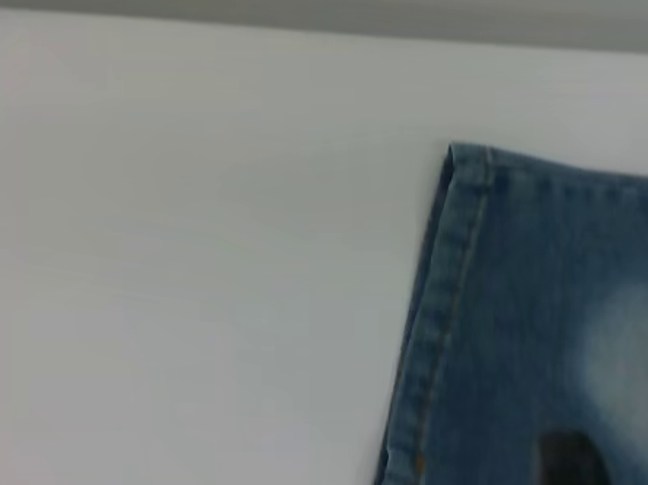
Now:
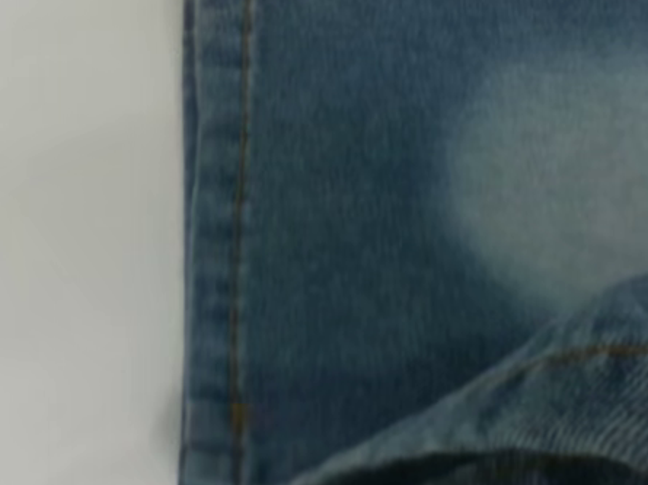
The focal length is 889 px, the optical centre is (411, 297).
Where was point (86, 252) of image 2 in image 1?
[399, 199]
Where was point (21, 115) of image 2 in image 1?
[383, 115]
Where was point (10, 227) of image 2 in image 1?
[361, 173]
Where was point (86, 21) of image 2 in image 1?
[432, 74]
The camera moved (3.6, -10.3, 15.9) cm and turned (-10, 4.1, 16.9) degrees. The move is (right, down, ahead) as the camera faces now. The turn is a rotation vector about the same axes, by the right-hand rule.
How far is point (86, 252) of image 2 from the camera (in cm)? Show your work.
Match in image 1: (399, 199)
Lens distortion: small
Without the rotation = (399, 199) rotated by (10, -4.1, -16.9) degrees = (282, 56)
Parallax in x = 282 - 86 = 196 px
Pixels from centre = 282 - 411 = -129 px
Depth = (focal length * move right - pixels from centre * move ahead) / parallax = (889 * 3.6 - (-129) * 15.9) / 196 = (3200.4 - (-2051.1)) / 196 = 5251.5 / 196 = 26.8 cm
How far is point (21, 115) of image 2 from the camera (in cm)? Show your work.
Match in image 1: (383, 115)
Lens distortion: small
Without the rotation = (383, 115) rotated by (10, -4.1, -16.9) degrees = (238, -27)
Parallax in x = 238 - 21 = 217 px
Pixels from centre = 238 - 411 = -173 px
Depth = (focal length * move right - pixels from centre * move ahead) / parallax = (889 * 3.6 - (-173) * 15.9) / 217 = (3200.4 - (-2750.7)) / 217 = 5951.1 / 217 = 27.4 cm
